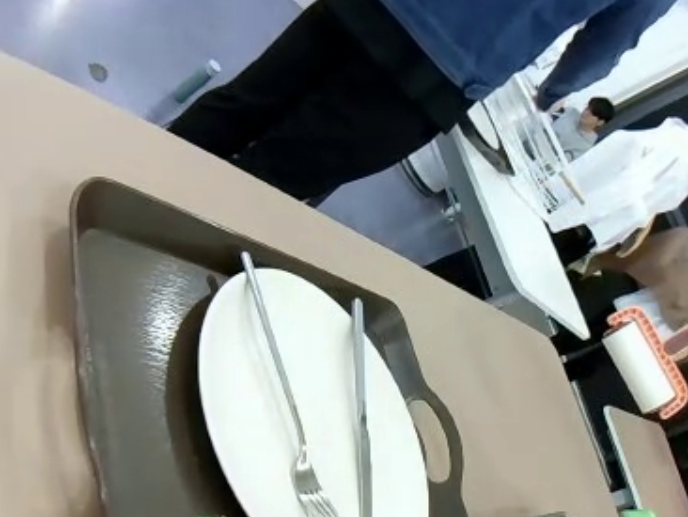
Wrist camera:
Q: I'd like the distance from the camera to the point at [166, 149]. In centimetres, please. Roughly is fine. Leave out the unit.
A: 53
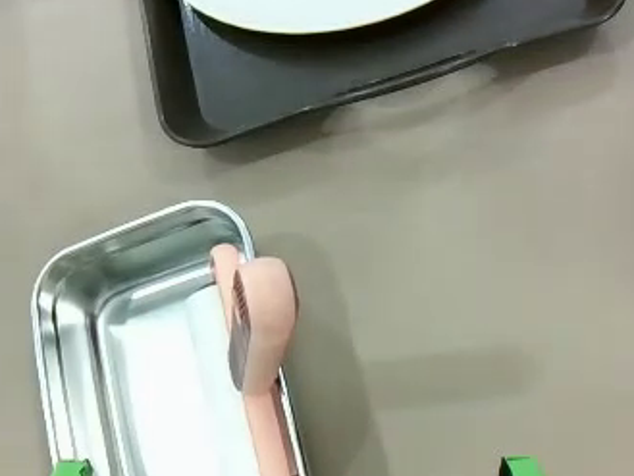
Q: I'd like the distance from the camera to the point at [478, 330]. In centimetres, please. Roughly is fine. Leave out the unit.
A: 35
